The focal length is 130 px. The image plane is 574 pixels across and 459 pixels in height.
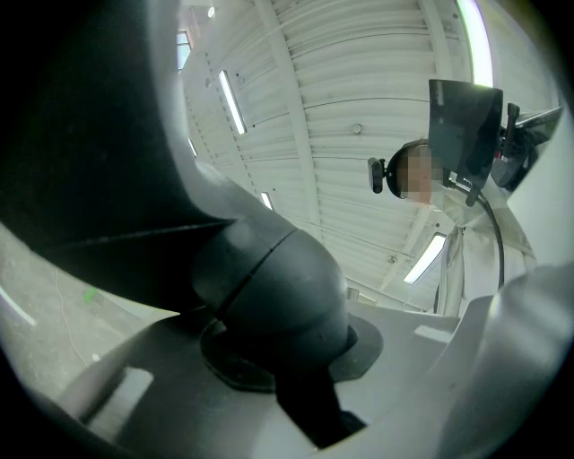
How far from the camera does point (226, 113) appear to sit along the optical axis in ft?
7.694

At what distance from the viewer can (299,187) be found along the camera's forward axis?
2561mm

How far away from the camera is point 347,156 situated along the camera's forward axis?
1625 millimetres

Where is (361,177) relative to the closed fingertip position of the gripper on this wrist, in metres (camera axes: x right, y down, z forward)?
(1.051, -0.769, 1.571)

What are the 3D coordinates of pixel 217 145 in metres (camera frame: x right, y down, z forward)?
(-1.999, -2.403, 3.326)

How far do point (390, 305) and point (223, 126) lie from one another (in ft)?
18.981

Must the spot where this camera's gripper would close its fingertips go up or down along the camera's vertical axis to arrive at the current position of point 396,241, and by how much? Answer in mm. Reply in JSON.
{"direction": "down", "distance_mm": 172}

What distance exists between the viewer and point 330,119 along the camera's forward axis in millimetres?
1424

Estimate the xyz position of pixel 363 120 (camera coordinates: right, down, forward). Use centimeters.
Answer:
(90.1, -125.4, 119.5)

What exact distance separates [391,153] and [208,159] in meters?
5.209

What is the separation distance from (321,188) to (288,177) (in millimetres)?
722

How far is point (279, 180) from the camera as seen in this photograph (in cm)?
278.9

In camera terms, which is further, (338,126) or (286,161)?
(286,161)

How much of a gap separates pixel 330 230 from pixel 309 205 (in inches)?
27.31

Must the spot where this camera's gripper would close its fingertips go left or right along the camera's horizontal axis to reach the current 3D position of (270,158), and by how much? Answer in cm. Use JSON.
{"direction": "left", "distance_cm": 32.5}

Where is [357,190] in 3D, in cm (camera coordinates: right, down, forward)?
(107.0, -56.5, 185.5)

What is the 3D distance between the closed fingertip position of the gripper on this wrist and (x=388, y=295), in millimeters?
3907

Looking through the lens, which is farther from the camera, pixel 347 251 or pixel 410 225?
pixel 347 251

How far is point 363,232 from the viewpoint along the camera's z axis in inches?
88.00

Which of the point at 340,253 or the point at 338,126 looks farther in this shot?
the point at 340,253

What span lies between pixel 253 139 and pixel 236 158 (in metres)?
0.895

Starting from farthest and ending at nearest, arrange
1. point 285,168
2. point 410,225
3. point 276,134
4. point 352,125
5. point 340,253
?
point 340,253 > point 285,168 > point 276,134 > point 410,225 > point 352,125

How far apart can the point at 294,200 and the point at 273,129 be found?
1459 mm

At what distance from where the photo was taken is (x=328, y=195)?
225.8 centimetres

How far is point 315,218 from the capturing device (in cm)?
279.3

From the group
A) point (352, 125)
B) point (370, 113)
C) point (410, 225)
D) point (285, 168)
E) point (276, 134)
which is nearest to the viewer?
point (370, 113)

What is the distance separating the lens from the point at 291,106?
5.076ft
